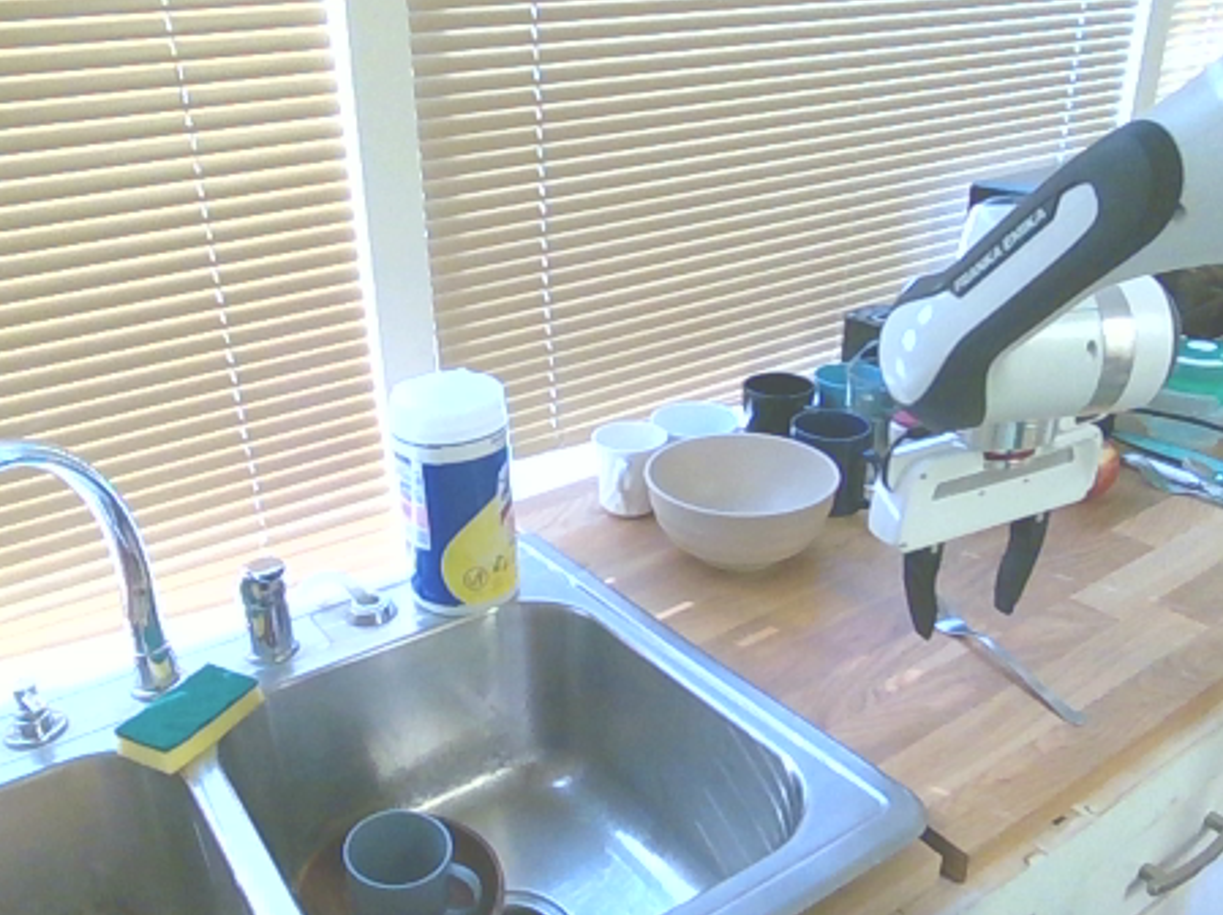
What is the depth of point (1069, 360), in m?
0.642
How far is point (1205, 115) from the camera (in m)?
0.480
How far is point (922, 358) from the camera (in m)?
0.649
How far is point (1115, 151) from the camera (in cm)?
50.7
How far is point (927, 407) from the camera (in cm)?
65.8
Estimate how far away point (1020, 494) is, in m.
0.822
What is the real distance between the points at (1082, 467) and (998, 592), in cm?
12.7
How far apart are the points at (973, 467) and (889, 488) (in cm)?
6.7
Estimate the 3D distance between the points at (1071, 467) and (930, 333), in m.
0.279
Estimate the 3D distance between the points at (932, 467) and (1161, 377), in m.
0.164
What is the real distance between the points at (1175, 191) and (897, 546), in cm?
36.0
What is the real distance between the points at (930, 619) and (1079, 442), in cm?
17.8
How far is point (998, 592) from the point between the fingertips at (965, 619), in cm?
4.1
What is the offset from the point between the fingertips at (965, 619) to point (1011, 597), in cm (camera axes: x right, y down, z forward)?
3.8, -1.8, 0.0
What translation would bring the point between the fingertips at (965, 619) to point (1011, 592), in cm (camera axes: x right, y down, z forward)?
3.8, -2.3, -0.1
